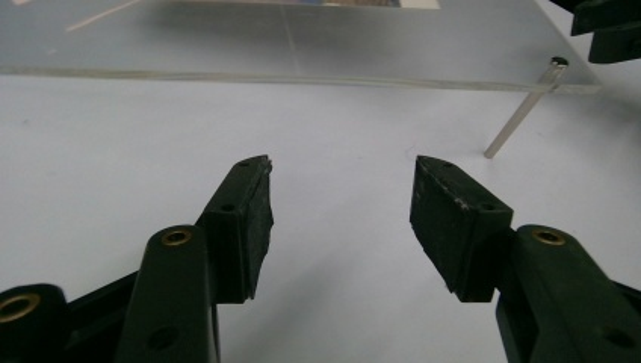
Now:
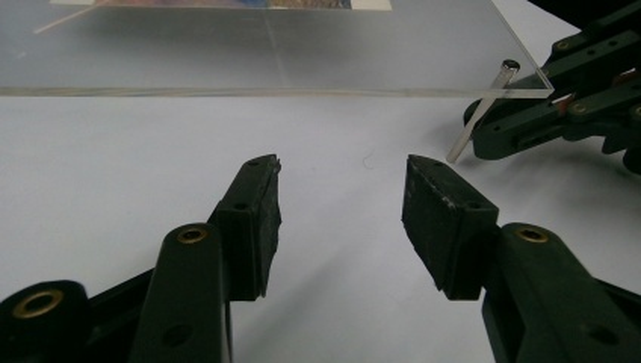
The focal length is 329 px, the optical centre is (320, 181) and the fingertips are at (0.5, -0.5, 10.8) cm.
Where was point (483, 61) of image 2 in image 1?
[529, 58]
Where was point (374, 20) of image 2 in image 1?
[421, 18]
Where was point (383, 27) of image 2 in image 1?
[429, 25]
